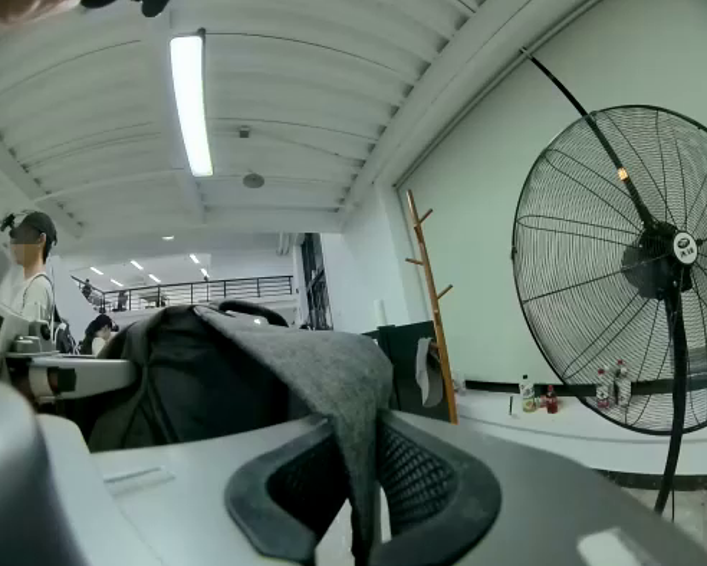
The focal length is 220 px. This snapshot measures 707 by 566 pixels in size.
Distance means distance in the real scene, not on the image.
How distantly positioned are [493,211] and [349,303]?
2.266 metres

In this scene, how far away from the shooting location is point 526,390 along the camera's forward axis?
0.959 m

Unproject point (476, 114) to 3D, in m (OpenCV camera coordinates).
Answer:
(0.894, -1.309, 1.294)

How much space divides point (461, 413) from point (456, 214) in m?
1.506

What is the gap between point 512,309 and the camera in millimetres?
1200

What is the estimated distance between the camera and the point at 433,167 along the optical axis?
1.781 meters

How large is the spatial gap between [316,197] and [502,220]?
2269 mm

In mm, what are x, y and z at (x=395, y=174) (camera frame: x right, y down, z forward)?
(432, -1153, 2166)

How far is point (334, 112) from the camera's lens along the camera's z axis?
65.73 inches

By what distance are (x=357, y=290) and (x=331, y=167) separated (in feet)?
5.088

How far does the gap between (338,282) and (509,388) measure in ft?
9.154

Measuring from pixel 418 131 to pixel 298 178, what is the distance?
142.3cm

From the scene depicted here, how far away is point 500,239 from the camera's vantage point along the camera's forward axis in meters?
1.263

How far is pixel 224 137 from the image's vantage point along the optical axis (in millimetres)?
1640

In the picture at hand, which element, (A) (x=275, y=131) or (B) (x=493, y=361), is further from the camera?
(A) (x=275, y=131)

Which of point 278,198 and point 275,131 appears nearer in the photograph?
point 275,131

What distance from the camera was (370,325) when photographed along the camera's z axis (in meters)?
2.629

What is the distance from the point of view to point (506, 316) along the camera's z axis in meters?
1.240

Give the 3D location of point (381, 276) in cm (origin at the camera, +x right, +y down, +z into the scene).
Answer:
(30.1, -7.3, 232.8)

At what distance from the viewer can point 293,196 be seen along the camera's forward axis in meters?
2.698

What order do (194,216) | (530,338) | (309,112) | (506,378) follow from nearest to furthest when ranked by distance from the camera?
(530,338) < (506,378) < (309,112) < (194,216)

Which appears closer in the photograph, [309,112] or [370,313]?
[309,112]

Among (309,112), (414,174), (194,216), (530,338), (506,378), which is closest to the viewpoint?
(530,338)
